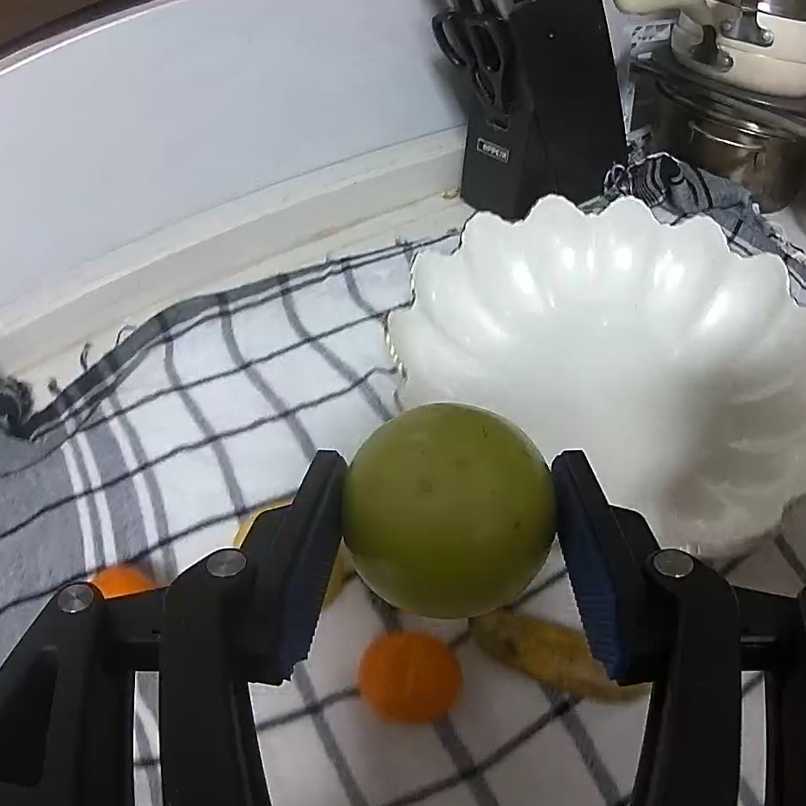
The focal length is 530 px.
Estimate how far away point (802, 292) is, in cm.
39.1
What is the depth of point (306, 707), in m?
0.203
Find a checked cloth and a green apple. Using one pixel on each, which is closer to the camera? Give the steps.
Checked cloth: pixel (202, 421), depth ≈ 33.7 cm
Green apple: pixel (447, 491), depth ≈ 9.2 cm
Compare the depths: 9.2 < 33.7
Closer: green apple
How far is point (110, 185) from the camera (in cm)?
36.6
